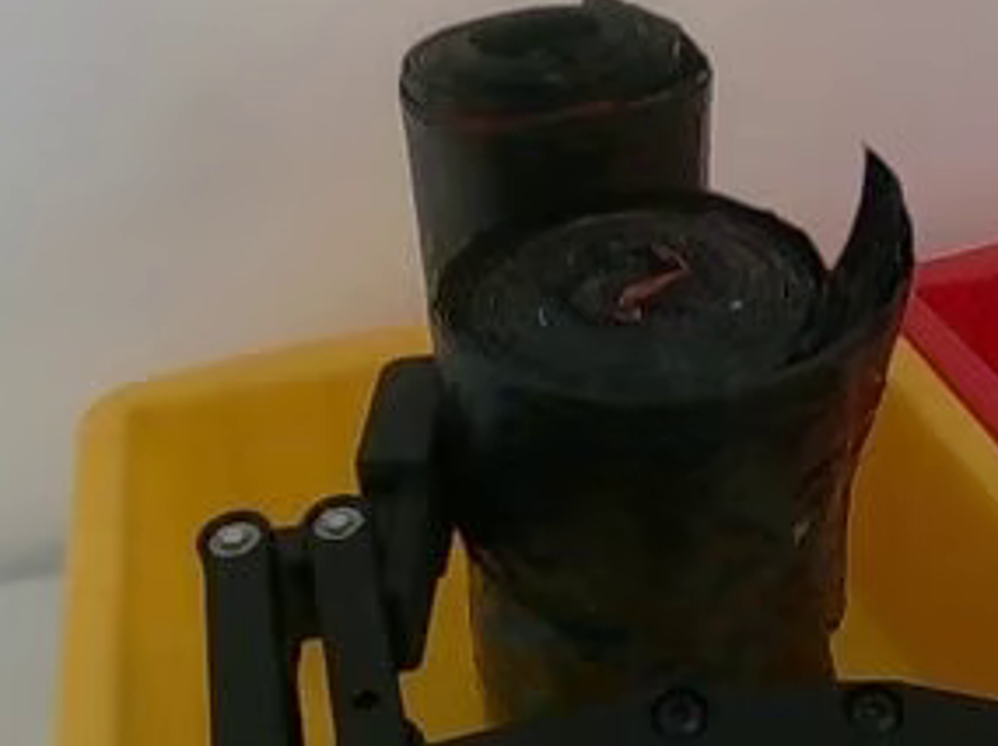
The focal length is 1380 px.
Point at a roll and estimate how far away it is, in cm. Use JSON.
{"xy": [663, 373], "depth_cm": 14.0}
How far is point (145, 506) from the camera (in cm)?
30.0
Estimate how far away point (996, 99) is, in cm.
38.9
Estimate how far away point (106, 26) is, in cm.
31.5
